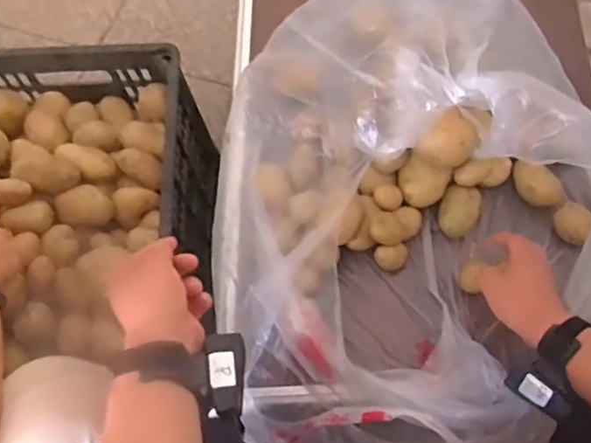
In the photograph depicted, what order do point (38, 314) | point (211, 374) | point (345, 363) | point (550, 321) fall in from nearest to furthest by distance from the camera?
1. point (211, 374)
2. point (550, 321)
3. point (345, 363)
4. point (38, 314)

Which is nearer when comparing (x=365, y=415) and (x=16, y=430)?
(x=16, y=430)

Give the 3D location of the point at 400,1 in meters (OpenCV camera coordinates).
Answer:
(0.136, -0.279, 0.758)

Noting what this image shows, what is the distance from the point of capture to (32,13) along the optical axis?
55.94 inches

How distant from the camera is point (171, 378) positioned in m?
0.522

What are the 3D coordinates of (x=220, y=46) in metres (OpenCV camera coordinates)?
(-0.151, -0.374, 1.342)

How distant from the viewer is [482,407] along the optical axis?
2.138ft

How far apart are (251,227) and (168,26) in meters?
0.764

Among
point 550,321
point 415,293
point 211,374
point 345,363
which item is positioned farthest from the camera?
point 415,293

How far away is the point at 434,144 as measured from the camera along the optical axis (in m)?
0.723

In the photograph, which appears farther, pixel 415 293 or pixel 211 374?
pixel 415 293

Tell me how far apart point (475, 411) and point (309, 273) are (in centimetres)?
25.0

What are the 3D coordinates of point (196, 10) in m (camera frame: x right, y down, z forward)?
(-0.212, -0.471, 1.408)

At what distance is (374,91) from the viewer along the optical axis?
669 millimetres

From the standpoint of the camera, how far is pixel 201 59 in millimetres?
1326

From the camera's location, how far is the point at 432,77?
2.127 feet

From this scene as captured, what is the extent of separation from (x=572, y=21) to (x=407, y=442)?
718 mm

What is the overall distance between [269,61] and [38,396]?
48.3cm

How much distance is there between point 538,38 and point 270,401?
24.45 inches

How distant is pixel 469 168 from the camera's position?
786mm

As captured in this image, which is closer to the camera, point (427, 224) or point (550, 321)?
point (550, 321)

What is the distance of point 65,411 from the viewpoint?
0.570 metres

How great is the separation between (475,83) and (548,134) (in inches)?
3.82
